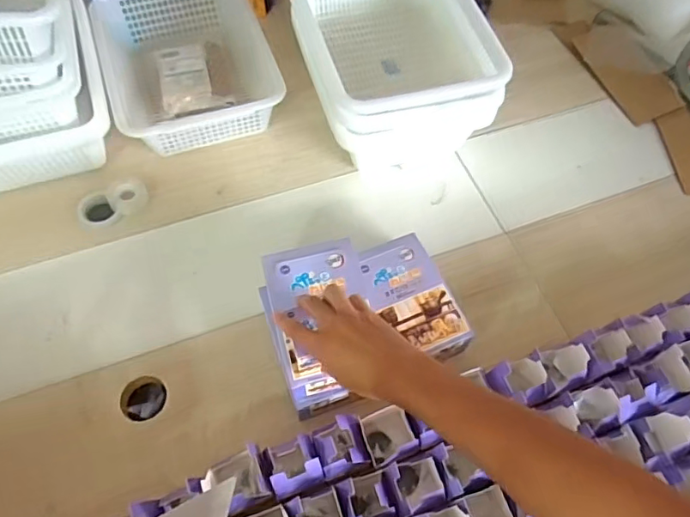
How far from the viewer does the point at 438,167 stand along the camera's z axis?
928mm

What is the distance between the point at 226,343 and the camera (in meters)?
0.772

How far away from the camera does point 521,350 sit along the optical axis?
77.1 cm

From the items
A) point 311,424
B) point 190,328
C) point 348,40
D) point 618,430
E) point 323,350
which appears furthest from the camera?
point 348,40

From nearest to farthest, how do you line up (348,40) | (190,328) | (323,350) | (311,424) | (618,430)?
1. (323,350)
2. (618,430)
3. (311,424)
4. (190,328)
5. (348,40)

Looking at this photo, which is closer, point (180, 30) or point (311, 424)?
point (311, 424)

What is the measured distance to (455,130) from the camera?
3.017ft

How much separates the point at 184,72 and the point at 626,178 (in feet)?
2.697

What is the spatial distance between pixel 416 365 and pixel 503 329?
395 millimetres

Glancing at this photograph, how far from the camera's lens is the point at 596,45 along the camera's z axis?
1.078 meters

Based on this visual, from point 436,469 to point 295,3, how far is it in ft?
2.411

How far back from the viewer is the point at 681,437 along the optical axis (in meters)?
0.643

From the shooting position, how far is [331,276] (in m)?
0.691

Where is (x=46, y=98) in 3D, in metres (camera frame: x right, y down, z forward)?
(-0.416, -0.224, 0.778)

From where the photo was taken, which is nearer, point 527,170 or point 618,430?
point 618,430

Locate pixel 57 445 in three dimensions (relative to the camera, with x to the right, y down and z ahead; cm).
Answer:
(-37.2, 24.2, 71.1)

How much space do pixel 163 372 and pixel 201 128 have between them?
1.325 feet

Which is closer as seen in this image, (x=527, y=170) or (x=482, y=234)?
(x=482, y=234)

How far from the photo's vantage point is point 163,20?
3.420 ft

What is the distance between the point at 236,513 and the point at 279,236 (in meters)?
0.420

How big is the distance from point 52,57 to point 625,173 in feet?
3.051

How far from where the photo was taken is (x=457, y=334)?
2.361 feet

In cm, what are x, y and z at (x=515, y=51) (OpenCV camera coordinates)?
(35.6, -43.0, 111.5)
